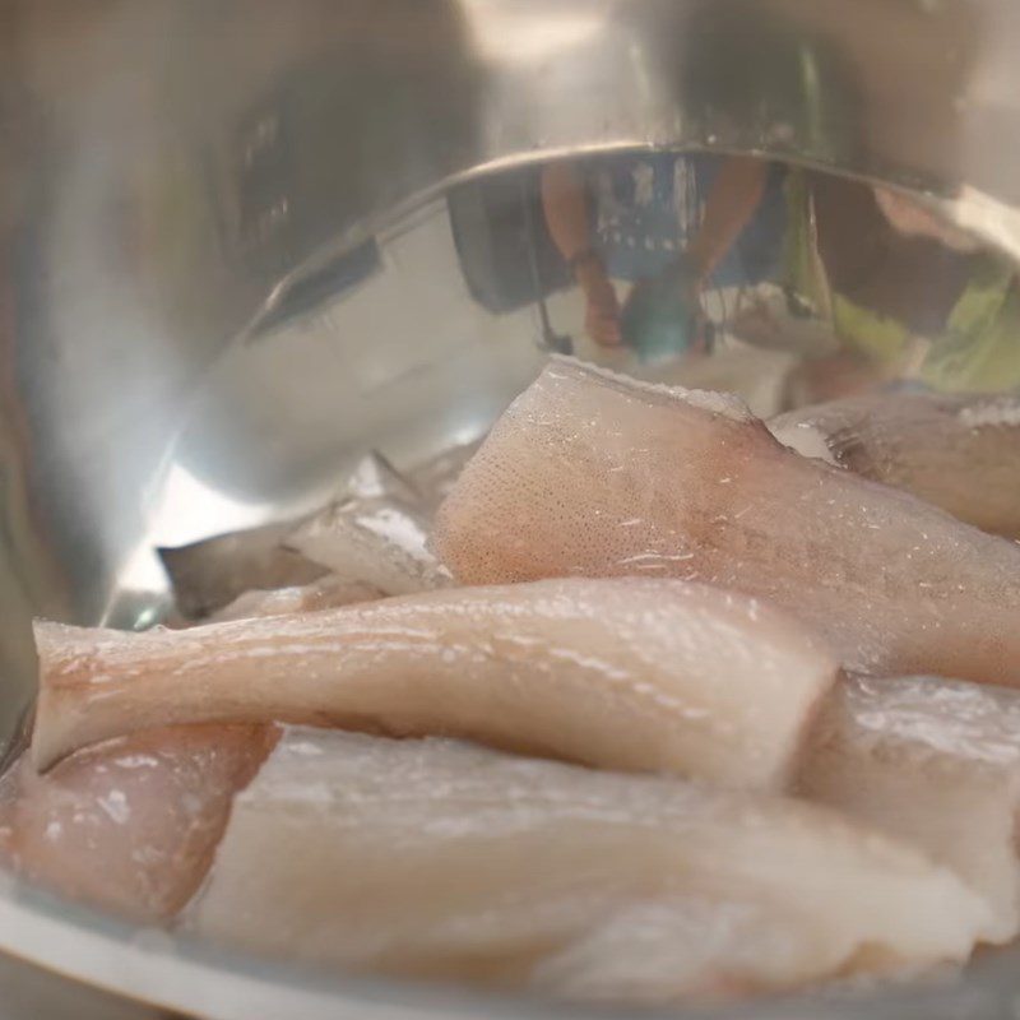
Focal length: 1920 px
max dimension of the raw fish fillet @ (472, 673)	5 inches.
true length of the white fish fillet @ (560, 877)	4 inches.
